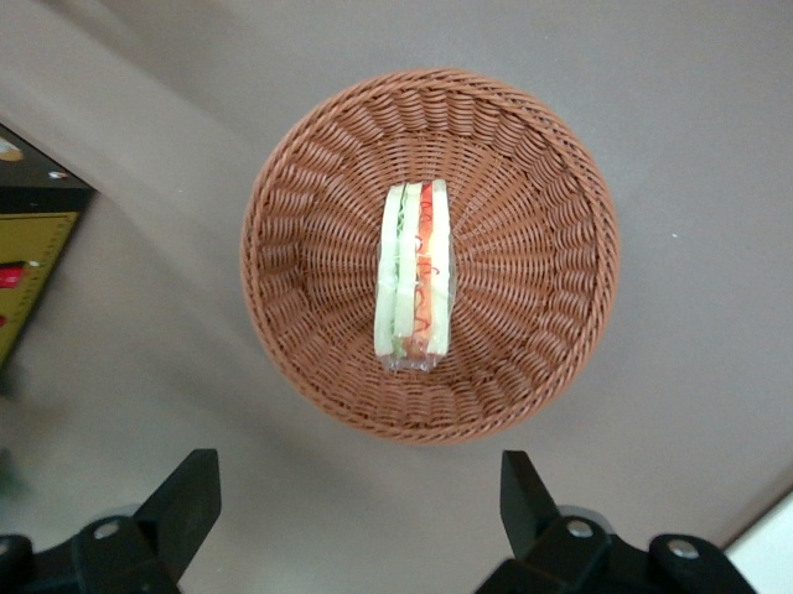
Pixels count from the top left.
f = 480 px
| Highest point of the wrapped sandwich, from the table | 5.1 in |
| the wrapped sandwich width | 2.0 in |
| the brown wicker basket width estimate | 11.3 in |
